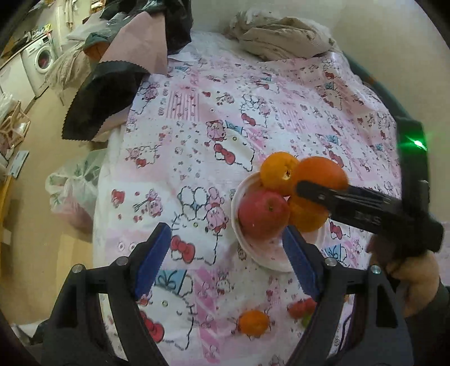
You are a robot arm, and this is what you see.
Input: Before I do anything, I need to know how wide the red apple at column 263, row 214 is. Tell me briefly.
Output: Somewhere near 3.2in.
Input: Give the 3D distance separating the mandarin at column 277, row 168 and the white bowl at column 269, row 254. Answer in a sentence.
Output: The distance is about 5.8in.
Input: i need the depth for the white bowl at column 269, row 254
Answer in a sentence.
Output: It's about 10.7in away.
Input: Tell me the distance from the camera to the red apple at column 263, row 214. Tell me briefly.
Output: Approximately 9.7in.
